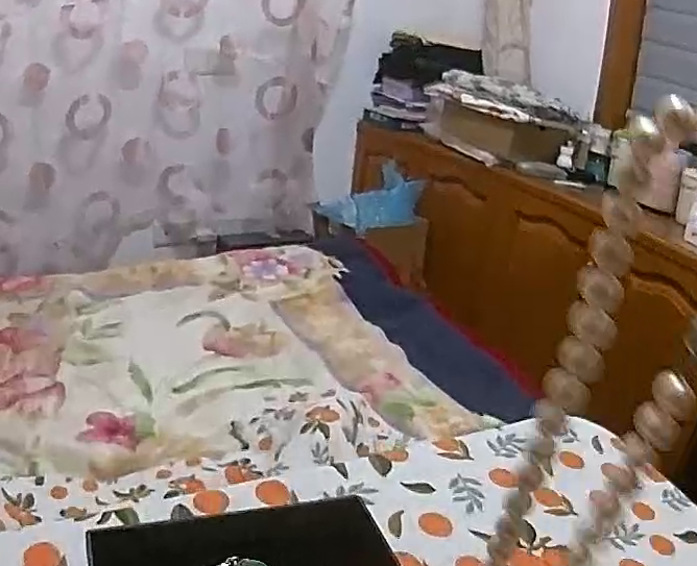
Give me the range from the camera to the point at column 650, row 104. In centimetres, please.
187 cm

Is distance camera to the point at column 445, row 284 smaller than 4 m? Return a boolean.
True

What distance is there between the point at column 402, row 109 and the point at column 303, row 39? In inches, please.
17 in

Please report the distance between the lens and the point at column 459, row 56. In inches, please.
85 in

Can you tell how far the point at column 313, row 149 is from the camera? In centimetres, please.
233 cm

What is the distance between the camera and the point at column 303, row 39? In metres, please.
2.10 m

